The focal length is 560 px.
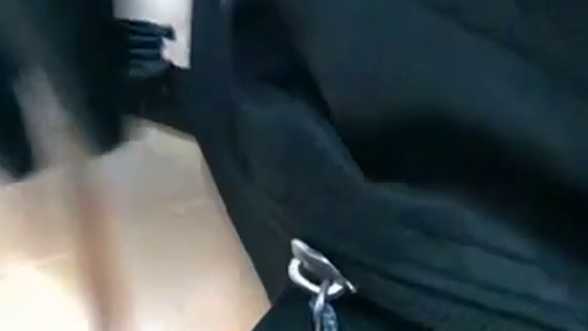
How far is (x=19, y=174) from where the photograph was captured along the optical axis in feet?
0.431

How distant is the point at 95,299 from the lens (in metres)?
0.157

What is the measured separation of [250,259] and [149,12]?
102 millimetres

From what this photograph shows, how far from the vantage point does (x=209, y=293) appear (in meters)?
0.167

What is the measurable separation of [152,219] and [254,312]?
43mm

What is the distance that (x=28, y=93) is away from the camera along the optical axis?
0.446ft

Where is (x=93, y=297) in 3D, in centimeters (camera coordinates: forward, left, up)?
(15.7, 5.9, -3.9)

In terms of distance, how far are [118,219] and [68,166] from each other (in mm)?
24

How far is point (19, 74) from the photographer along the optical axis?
13.4 cm

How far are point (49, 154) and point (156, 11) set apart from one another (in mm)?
70

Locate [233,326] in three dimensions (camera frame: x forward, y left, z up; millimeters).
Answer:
(164, 18, -49)

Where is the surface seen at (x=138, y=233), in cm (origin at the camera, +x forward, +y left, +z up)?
(17.0, 4.8, -2.1)

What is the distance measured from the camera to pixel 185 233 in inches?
6.85

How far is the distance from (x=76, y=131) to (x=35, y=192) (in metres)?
0.067

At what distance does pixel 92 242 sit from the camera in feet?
0.541

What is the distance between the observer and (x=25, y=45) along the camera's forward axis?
100mm

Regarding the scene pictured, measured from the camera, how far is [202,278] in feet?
0.553

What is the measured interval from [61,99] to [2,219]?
0.076m
